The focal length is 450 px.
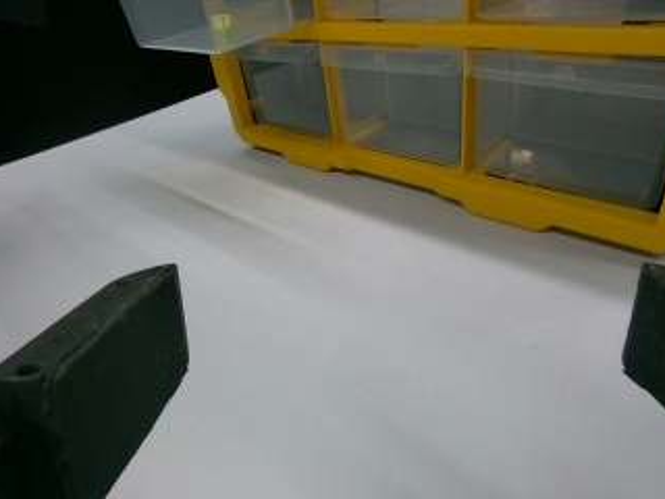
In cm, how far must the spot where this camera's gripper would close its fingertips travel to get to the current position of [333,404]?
11.1

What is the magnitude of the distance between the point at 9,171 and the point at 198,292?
0.381m

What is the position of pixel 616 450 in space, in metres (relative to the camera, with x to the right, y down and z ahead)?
(0.107, 0.075, 0.162)

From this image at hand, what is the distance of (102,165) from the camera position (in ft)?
1.639

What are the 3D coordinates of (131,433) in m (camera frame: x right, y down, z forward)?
(-0.033, 0.031, 0.077)

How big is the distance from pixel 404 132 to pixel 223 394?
22.3 centimetres

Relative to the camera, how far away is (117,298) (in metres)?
0.079

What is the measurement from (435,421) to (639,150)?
17.8 cm

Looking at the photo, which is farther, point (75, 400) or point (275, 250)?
point (275, 250)

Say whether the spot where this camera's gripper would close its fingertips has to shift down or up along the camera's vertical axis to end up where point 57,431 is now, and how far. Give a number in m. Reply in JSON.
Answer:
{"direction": "down", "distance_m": 0.017}

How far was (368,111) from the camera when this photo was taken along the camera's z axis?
0.349 m

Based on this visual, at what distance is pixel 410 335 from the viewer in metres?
0.227

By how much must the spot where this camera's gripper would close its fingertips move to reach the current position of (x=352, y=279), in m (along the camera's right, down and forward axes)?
(-0.004, 0.012, 0.160)

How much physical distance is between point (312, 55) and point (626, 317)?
0.895 ft

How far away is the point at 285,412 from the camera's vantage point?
0.665 feet

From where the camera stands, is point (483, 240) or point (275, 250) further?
point (275, 250)

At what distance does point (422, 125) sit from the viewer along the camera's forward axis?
32.1cm

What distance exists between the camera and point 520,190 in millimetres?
279

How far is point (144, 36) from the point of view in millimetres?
349

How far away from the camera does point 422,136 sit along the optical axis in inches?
12.82

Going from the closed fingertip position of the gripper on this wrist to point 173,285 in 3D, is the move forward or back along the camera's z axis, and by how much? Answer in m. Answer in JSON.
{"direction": "back", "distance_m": 0.021}

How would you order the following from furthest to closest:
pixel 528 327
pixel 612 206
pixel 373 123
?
pixel 373 123 → pixel 612 206 → pixel 528 327

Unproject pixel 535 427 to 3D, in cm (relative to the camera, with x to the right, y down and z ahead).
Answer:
(8.1, 7.1, 17.5)

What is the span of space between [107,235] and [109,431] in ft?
1.082

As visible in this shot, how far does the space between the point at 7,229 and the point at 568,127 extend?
443 mm

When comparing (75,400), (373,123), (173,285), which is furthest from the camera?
(373,123)

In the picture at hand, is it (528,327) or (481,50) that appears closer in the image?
(528,327)
